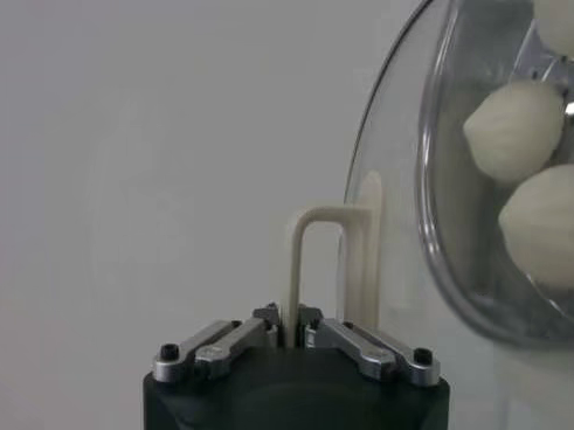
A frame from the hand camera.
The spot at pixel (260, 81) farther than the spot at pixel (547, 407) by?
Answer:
32 centimeters
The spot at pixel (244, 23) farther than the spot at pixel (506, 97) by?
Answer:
23 centimeters
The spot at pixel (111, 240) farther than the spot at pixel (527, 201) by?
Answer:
34 centimeters
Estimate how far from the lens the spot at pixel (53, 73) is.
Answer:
52 centimeters
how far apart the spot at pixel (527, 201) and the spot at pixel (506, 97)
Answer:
14 centimeters
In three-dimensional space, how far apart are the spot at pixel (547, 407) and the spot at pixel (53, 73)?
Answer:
63 centimeters
